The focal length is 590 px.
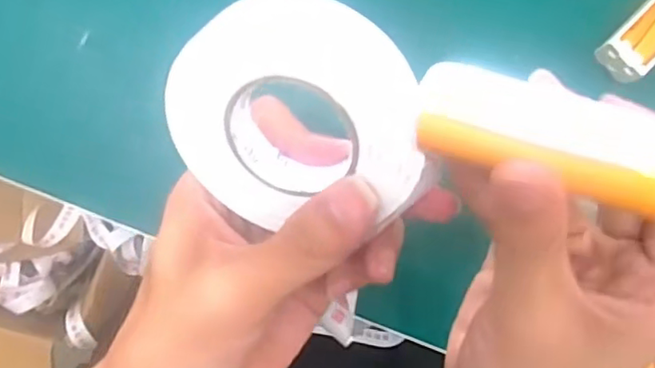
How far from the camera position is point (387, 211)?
0.19 m

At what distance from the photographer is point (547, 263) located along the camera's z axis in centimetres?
16.6

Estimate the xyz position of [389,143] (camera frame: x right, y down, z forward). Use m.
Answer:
(0.019, -0.012, 0.179)

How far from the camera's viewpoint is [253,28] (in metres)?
0.17

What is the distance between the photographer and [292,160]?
21.0 cm

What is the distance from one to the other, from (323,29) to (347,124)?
2.8cm

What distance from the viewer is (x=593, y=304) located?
0.564 feet

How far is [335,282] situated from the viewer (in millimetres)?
224

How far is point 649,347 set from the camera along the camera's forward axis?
170 millimetres

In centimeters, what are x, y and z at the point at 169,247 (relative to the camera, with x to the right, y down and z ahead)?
(-5.1, 2.2, 20.9)

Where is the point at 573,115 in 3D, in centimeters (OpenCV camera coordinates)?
(6.8, -1.9, 15.6)

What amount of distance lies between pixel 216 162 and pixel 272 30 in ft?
0.16

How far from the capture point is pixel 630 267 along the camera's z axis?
0.18m

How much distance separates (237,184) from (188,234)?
25 mm

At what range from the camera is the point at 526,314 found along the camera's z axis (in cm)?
16.9

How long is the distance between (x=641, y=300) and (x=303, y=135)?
124 millimetres
